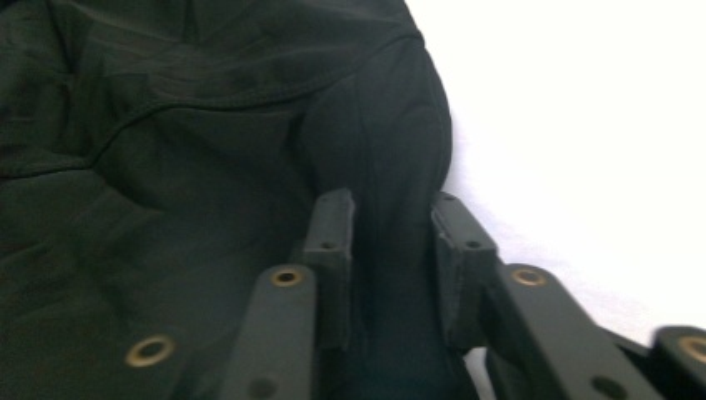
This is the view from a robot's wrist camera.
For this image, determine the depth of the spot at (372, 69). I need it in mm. 121 millimeters, roughly.
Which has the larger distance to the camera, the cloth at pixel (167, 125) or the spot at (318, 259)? The cloth at pixel (167, 125) is the more distant one.
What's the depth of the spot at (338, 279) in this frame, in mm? Roughly 74 millimeters.
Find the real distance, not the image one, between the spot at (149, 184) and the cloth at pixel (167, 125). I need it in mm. ~25 millimeters
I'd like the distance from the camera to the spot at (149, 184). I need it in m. It's roughly 0.133 meters from the lens.
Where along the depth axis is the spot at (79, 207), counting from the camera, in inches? The camera is 5.5 inches from the spot at (79, 207).
